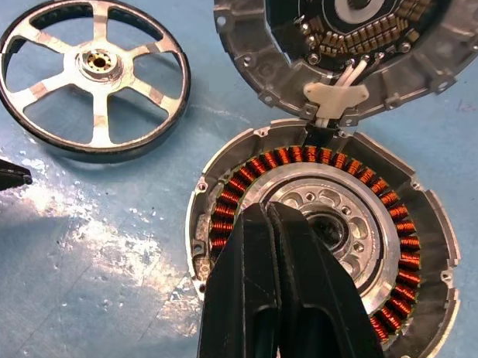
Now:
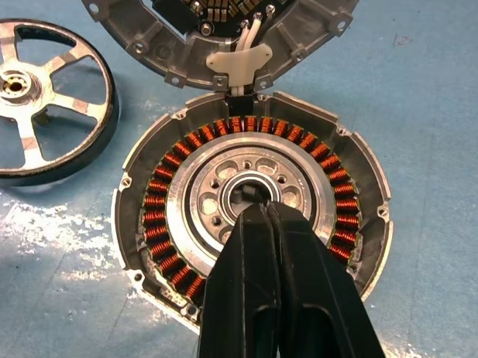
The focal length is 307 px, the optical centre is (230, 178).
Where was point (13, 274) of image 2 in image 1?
[53, 248]
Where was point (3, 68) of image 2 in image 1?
[92, 44]
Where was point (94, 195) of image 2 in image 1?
[146, 186]
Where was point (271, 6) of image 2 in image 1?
[381, 53]
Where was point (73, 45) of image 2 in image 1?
[160, 38]
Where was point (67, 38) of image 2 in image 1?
[154, 29]
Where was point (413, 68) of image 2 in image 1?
[471, 134]
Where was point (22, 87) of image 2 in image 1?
[105, 64]
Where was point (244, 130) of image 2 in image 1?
[318, 161]
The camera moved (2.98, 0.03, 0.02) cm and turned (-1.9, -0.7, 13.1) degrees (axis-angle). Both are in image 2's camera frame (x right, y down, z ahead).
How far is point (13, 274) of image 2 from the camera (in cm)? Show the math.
In image 1: (53, 248)
Lens distortion: small
Without the rotation = (53, 248) rotated by (1.9, 0.7, -13.1) degrees = (78, 274)
Disparity in x = 78 - 13 = 65 px
Pixels from centre = 78 - 230 = -152 px
Depth = (focal length × move right - pixels from centre × move ahead) / disparity = (307 × 2.98 - (-152) × 0.02) / 65 = (914.86 - (-3.04)) / 65 = 917.9 / 65 = 14.1 cm
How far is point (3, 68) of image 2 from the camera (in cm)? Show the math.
In image 1: (92, 44)
Lens distortion: small
Without the rotation = (92, 44) rotated by (1.9, 0.7, -13.1) degrees = (67, 67)
Disparity in x = 67 - 3 = 64 px
Pixels from centre = 67 - 230 = -163 px
Depth = (focal length × move right - pixels from centre × move ahead) / disparity = (307 × 2.98 - (-163) × 0.02) / 64 = (914.86 - (-3.26)) / 64 = 918.12 / 64 = 14.3 cm
